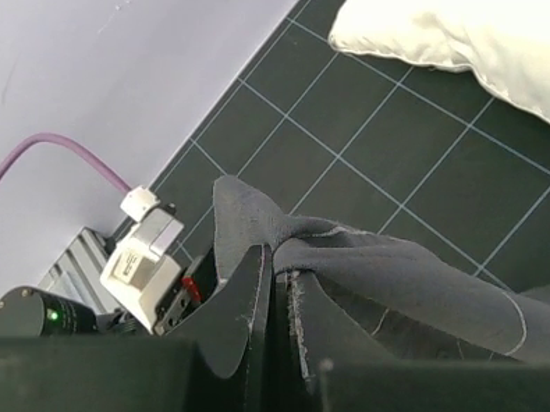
Work out whether the point at (241, 336) or the point at (355, 7) is the more distant one. Answer: The point at (355, 7).
How long would a straight line from the point at (241, 336) to the point at (43, 228) be? Answer: 78.1 cm.
From the camera's point of view, is the point at (43, 228) more than 30 cm away? Reply YES or NO. Answer: YES.
For this image, is the point at (31, 189) less than 57 cm away from the camera? Reply YES or NO. Answer: NO.
how far between the point at (412, 407) and the point at (265, 144) Answer: 67.4 cm.
Say the depth of the point at (265, 144). Answer: 69.9 cm.
